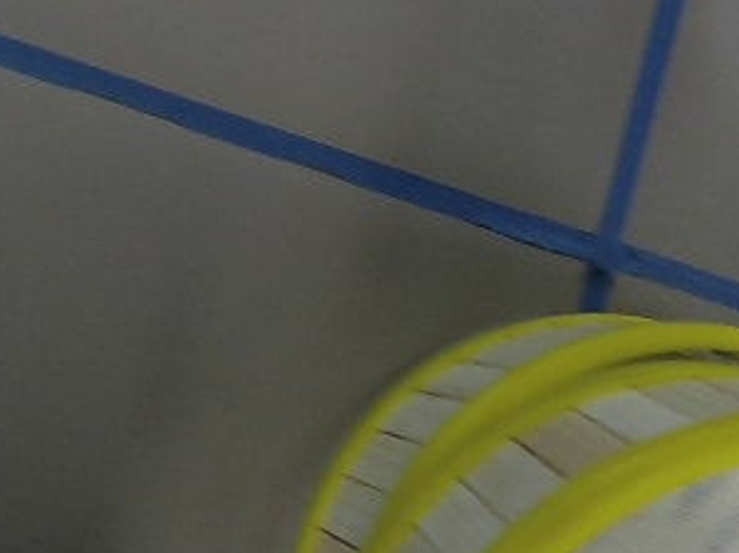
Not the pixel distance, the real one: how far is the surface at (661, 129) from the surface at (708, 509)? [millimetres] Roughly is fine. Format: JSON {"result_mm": 161}
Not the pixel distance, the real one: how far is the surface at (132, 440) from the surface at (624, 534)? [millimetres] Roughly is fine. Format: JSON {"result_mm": 151}
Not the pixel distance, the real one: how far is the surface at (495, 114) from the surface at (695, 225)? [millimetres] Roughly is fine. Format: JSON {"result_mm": 87}
